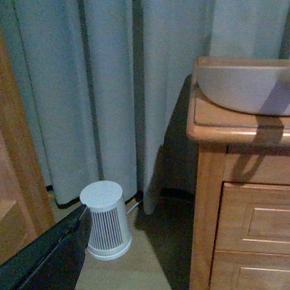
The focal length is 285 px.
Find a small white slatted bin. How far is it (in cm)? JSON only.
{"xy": [107, 219], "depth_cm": 72.2}
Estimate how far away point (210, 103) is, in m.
0.423
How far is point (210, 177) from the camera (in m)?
0.400
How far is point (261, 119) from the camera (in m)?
0.373
